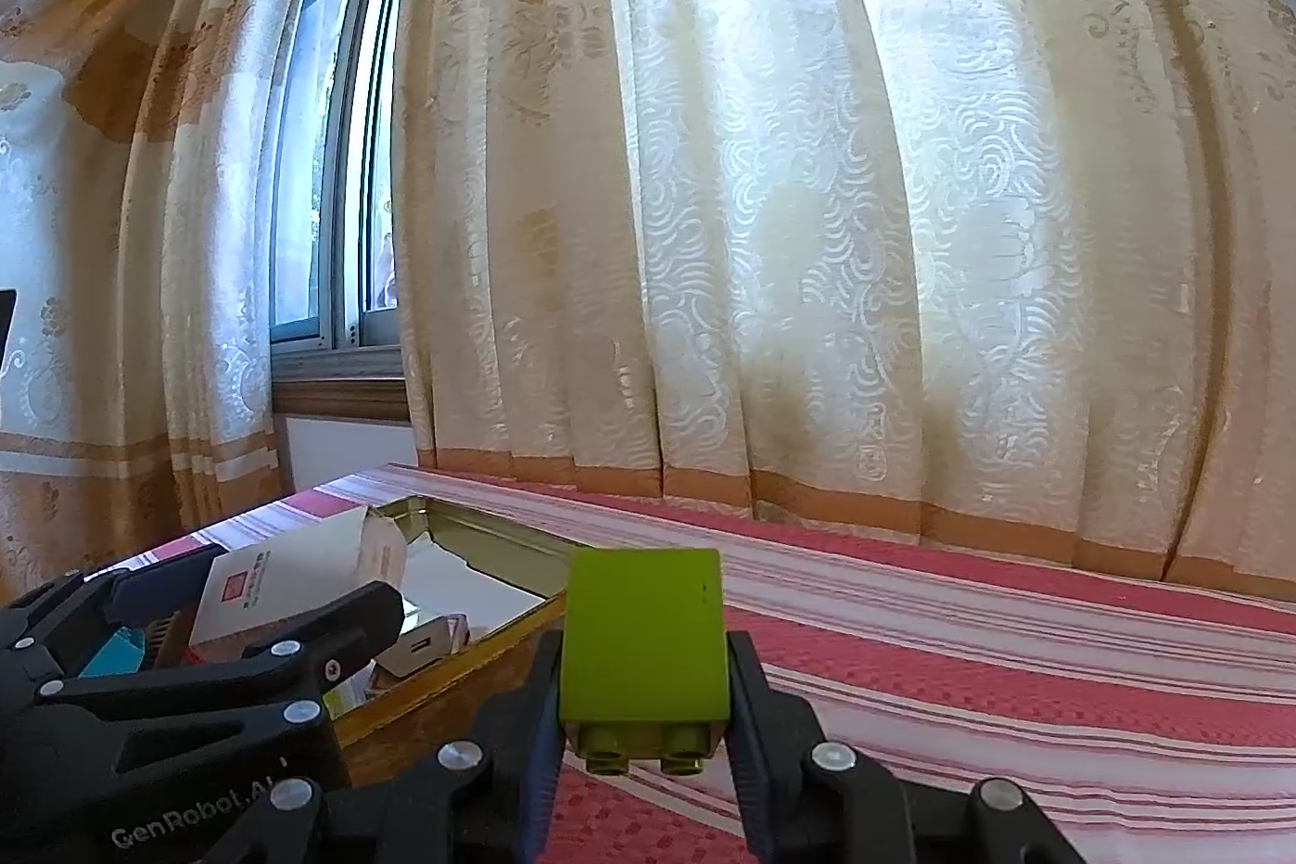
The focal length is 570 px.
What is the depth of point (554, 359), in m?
0.562
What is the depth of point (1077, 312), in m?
0.328
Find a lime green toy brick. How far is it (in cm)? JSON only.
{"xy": [643, 636], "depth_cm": 10.6}
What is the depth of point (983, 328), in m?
0.382
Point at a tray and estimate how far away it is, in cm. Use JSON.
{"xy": [471, 658], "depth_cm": 22.2}
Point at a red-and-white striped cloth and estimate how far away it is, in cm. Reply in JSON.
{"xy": [1005, 696], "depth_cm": 25.4}
